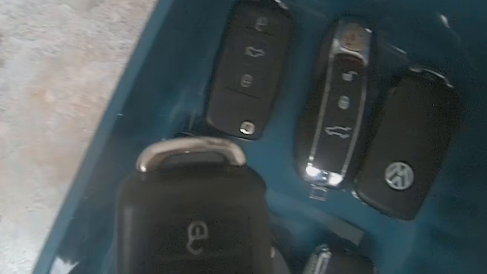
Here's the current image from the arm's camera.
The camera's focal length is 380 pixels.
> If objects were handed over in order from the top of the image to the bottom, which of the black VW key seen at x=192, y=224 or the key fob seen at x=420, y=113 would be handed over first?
the key fob
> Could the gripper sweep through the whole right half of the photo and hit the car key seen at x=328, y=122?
yes
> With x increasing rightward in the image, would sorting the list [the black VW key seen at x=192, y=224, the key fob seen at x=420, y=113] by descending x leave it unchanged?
no
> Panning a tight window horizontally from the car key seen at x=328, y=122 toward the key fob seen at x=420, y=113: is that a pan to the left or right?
right
